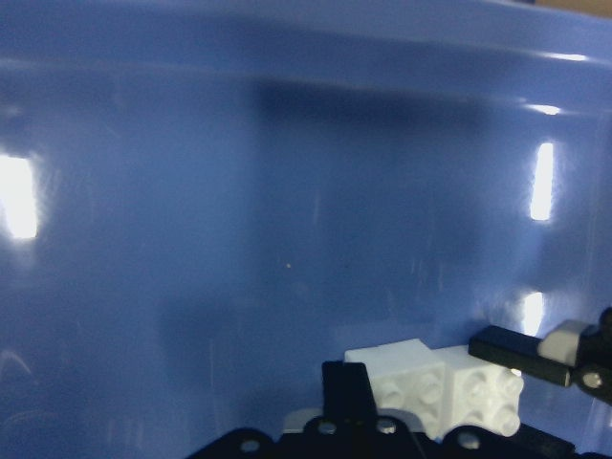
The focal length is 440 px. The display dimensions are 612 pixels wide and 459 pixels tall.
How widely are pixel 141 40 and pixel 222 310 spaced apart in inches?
3.34

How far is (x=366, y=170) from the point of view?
5.98 inches

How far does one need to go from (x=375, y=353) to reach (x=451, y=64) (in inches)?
4.16

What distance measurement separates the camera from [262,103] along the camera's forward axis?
0.139m

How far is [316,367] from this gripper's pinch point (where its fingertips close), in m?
0.013

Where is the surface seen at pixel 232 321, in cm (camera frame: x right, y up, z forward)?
(-2.6, -3.1, 15.0)

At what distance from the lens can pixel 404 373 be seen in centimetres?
15.7

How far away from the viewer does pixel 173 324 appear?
14.5 cm

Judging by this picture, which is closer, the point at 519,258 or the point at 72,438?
the point at 72,438

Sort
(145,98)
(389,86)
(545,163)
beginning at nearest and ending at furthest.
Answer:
1. (145,98)
2. (389,86)
3. (545,163)

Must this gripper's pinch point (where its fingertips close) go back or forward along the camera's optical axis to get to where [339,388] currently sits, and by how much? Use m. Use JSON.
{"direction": "back", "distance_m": 0.024}

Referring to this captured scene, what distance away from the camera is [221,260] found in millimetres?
144

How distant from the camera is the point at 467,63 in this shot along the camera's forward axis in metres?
0.149

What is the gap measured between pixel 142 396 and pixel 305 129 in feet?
0.338

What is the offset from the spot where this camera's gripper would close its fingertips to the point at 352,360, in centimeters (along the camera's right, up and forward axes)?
(0.4, 1.0, 0.2)

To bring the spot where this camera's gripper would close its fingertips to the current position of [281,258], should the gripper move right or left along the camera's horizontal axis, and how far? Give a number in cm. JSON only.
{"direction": "left", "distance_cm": 2.2}

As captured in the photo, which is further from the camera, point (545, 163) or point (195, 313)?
point (545, 163)

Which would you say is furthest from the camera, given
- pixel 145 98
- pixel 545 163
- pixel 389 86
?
pixel 545 163

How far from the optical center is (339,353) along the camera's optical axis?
0.166 m

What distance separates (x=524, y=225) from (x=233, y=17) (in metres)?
0.134

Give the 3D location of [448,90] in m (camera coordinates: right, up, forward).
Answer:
(0.049, 0.050, 0.156)

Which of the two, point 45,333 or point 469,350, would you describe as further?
point 469,350

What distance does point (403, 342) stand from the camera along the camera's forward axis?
0.172 meters

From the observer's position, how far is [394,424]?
0.114m

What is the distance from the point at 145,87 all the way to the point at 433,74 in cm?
9.3

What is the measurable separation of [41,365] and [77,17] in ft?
0.331

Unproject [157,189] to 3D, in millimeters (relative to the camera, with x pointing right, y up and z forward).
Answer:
(-46, 13, 135)
